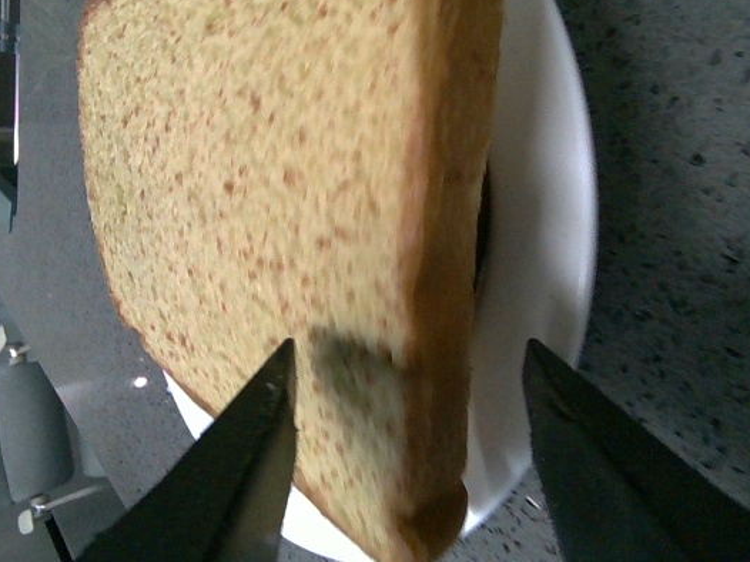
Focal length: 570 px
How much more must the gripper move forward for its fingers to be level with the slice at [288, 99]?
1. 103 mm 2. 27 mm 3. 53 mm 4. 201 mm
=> 2
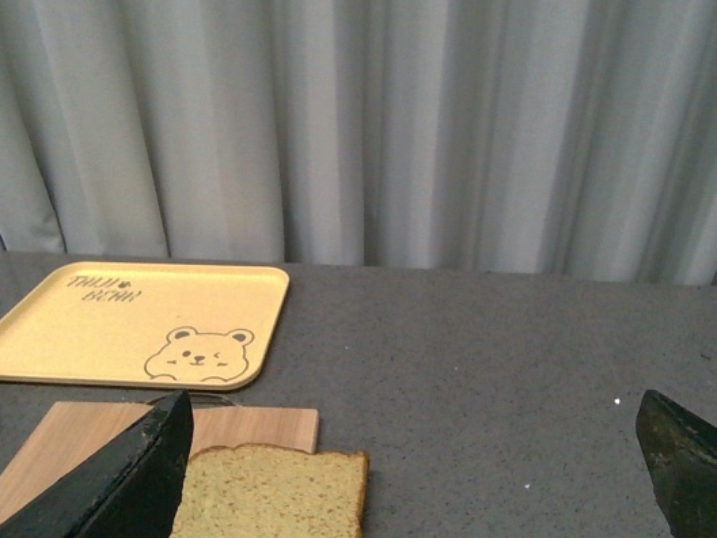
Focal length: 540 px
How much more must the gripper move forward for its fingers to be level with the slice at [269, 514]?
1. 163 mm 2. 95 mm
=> 1
